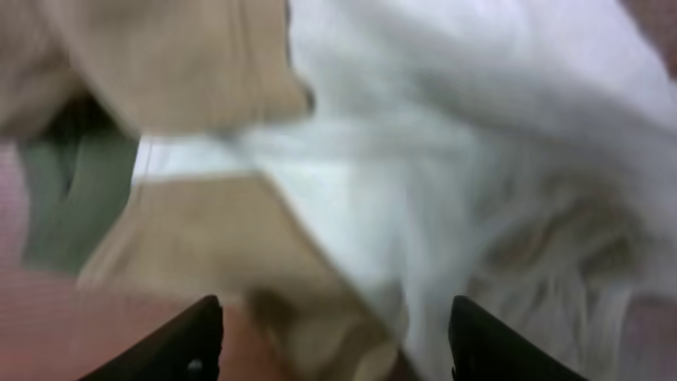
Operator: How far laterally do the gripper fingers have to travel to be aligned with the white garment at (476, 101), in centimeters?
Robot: It comes to 5.1cm to the right.
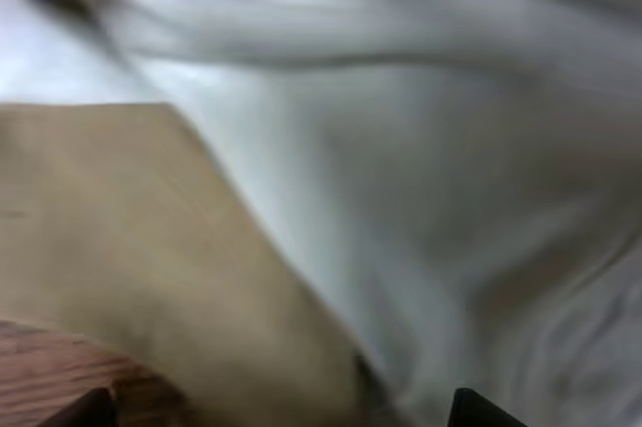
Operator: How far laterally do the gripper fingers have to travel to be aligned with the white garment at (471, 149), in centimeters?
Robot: It comes to 4.3cm to the right.
